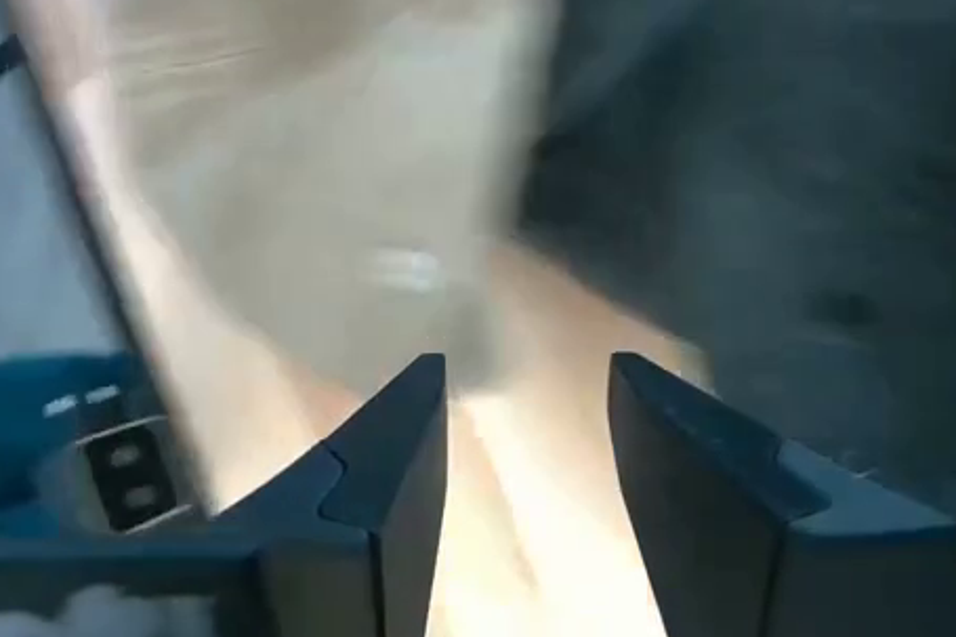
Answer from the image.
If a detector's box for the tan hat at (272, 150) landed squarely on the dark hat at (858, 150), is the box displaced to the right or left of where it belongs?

right

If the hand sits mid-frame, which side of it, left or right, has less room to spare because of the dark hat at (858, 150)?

right

